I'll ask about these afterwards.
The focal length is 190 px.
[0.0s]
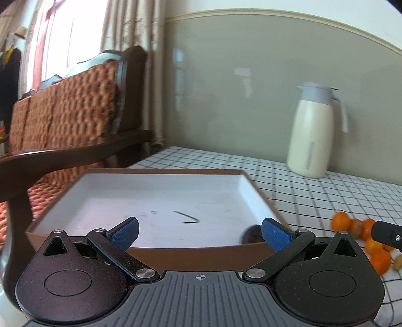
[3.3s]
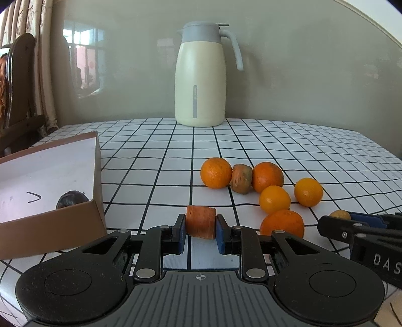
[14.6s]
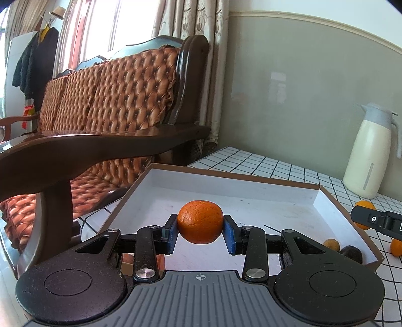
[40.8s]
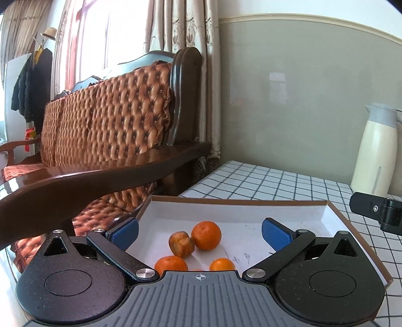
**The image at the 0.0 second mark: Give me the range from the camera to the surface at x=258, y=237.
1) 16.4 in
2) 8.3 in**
2) 8.3 in

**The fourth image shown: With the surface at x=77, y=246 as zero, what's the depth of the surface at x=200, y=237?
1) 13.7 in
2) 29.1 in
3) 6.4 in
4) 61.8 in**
3) 6.4 in

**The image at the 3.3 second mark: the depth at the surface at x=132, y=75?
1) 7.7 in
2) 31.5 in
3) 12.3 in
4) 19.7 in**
4) 19.7 in

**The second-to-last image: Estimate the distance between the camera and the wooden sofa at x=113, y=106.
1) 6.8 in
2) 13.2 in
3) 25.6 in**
3) 25.6 in

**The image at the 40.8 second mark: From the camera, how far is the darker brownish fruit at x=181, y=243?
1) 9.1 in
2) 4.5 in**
1) 9.1 in

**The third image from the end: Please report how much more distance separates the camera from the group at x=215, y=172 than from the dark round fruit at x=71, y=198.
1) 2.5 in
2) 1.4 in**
1) 2.5 in

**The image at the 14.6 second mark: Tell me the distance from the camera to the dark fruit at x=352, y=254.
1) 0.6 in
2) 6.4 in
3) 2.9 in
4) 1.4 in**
2) 6.4 in

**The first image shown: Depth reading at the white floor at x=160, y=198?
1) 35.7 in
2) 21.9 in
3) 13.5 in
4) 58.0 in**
3) 13.5 in

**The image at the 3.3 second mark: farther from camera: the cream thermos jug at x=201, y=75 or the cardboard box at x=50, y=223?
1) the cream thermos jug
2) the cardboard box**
1) the cream thermos jug

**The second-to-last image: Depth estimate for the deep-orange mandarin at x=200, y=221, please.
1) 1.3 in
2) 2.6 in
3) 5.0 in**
3) 5.0 in

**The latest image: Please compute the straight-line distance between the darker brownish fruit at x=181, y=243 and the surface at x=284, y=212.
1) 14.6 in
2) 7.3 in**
2) 7.3 in

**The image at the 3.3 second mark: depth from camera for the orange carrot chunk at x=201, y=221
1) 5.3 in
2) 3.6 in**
1) 5.3 in

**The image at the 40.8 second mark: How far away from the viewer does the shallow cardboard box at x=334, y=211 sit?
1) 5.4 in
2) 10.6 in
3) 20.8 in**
2) 10.6 in

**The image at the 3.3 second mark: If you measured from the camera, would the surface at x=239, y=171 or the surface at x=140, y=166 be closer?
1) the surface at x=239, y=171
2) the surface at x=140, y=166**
1) the surface at x=239, y=171

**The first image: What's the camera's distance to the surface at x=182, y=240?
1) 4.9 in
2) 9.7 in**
2) 9.7 in

